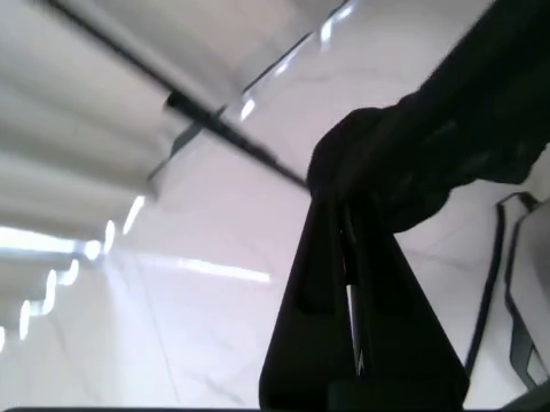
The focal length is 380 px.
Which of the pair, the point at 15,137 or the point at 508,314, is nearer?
the point at 508,314

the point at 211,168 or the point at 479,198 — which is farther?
the point at 211,168

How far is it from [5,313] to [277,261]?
1.39 meters

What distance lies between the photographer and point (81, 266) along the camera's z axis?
68.13 inches

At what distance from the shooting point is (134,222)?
64.90 inches

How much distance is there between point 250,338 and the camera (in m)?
1.24

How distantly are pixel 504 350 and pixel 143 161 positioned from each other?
4.686 ft

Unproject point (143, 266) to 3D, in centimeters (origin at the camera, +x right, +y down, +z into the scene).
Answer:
(-53.1, 24.6, 156.0)

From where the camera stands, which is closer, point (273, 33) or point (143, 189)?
point (273, 33)

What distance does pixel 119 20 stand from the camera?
3.644 feet

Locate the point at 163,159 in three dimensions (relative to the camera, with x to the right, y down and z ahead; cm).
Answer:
(-46.9, -19.7, 161.8)

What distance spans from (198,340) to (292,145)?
0.77 m

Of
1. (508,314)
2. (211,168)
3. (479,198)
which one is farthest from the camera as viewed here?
(211,168)

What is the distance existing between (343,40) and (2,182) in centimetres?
125.8

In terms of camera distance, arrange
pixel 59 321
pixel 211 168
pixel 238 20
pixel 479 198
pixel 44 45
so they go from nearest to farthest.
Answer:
pixel 479 198 < pixel 44 45 < pixel 238 20 < pixel 211 168 < pixel 59 321

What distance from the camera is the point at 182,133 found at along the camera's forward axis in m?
1.58

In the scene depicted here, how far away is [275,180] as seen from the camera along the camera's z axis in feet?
4.38

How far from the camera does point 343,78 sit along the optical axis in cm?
129.9

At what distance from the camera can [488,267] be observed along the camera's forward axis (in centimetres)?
91.1

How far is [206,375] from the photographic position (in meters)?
1.28

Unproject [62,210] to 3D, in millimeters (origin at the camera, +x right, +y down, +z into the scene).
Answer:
(-800, 15, 1468)

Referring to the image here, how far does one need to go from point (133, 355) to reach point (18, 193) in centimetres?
71.6

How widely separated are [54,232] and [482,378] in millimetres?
1556
